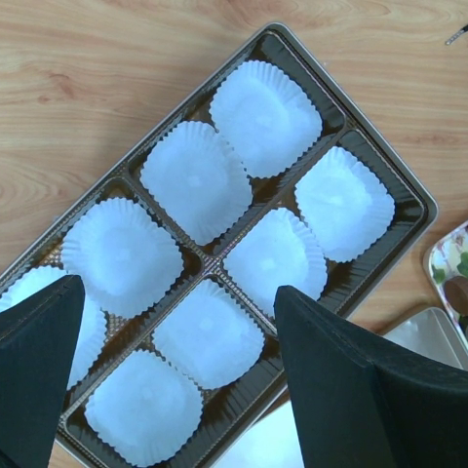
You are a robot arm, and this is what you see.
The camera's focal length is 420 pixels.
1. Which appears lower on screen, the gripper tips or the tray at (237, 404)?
In the image, the tray at (237, 404) appears lower than the gripper tips.
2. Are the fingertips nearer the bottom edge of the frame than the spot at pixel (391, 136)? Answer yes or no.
Yes.
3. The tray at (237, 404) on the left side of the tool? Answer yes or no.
No.
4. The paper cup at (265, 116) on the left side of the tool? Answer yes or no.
No.
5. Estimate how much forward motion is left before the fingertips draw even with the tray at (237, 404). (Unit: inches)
Looks like 1 in.
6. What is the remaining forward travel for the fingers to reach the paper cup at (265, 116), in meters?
The paper cup at (265, 116) is 0.22 m ahead.
